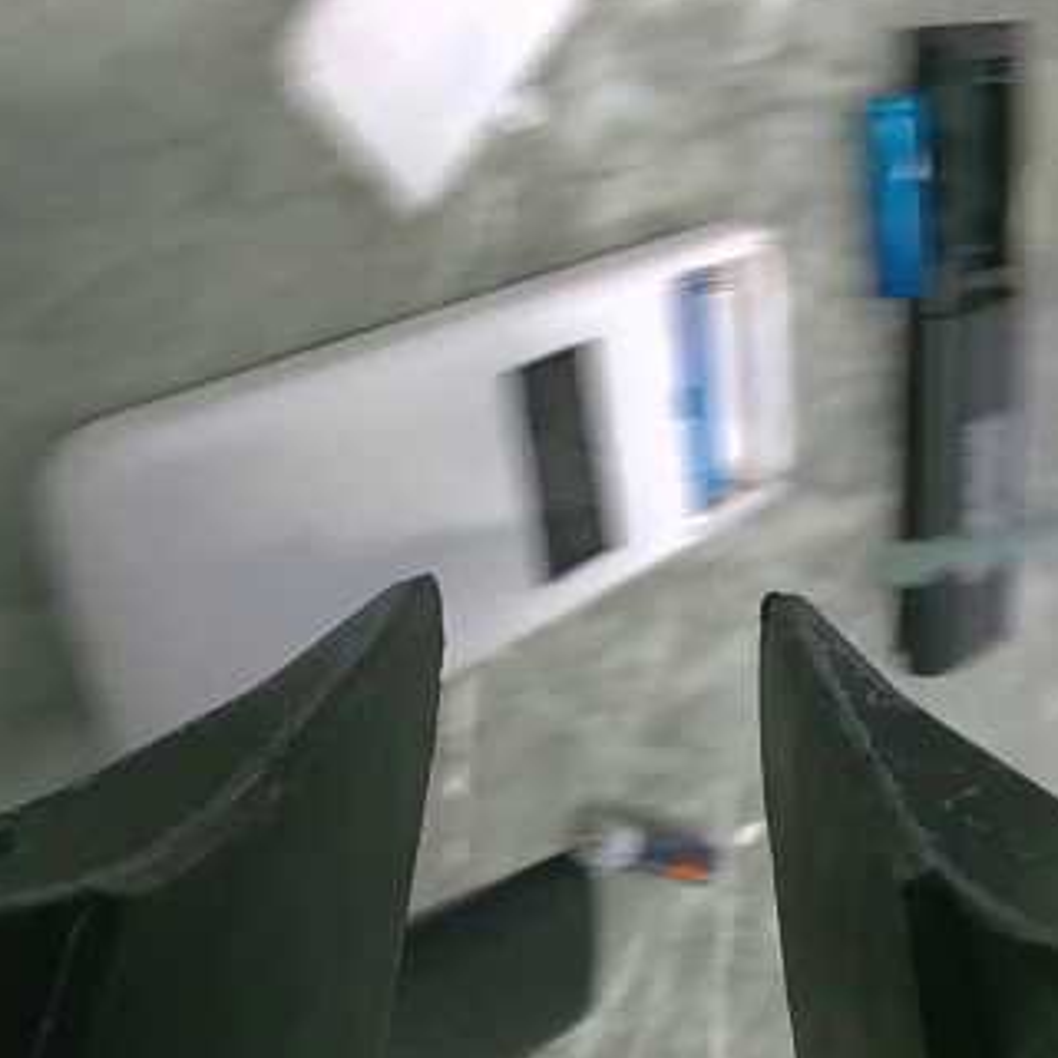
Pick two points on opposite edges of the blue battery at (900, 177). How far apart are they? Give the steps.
Physical span ≈ 4.3 cm
Opposite edges: (897, 96), (905, 298)
Span in the image = √((905 - 897)² + (298 - 96)²) = 202 px
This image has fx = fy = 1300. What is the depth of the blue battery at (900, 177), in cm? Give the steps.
Depth = focal length · physical span / span in the image = 1300 · 4.3 / 202 = 27.7 cm
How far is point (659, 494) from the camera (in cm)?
22.3
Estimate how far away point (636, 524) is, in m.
0.220
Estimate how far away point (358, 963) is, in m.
0.109
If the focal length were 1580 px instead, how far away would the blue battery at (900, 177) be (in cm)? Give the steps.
Depth = focal length · physical span / span in the image = 1580 · 4.3 / 202 = 33.6 cm
